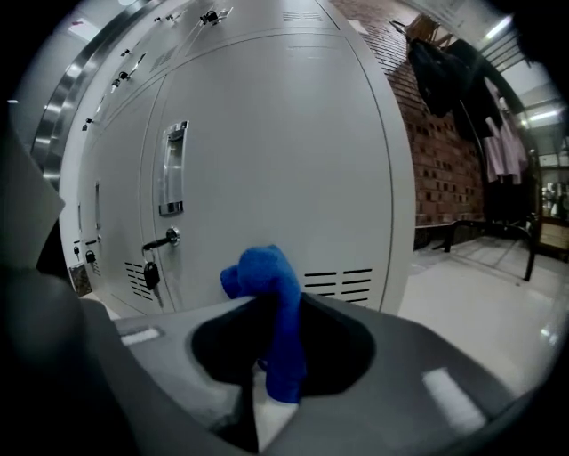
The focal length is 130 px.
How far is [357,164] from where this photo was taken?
0.104 metres

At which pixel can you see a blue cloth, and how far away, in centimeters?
(286, 325), 9.0 centimeters

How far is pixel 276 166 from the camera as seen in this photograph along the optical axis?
0.109 meters

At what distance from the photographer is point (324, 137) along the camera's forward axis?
0.103m

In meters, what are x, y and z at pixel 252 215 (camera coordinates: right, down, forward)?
(-0.029, -0.011, 0.115)

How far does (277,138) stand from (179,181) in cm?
11.1

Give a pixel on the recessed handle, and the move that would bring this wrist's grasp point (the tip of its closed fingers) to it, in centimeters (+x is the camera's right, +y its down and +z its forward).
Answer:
(173, 168), offset (-11.6, -11.7, 0.9)

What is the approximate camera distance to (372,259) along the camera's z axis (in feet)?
0.368

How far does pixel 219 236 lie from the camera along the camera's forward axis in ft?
0.393

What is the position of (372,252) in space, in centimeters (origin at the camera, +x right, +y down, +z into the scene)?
(8.1, 2.3, 11.2)

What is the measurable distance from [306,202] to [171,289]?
7.64 inches

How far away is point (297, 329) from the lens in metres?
0.090

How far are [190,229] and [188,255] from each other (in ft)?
0.096

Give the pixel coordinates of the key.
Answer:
(151, 273)

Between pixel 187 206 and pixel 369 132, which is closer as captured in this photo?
pixel 369 132

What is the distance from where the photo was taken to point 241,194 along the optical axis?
11.4cm

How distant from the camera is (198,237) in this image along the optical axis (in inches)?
4.78

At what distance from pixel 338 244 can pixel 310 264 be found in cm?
3.0
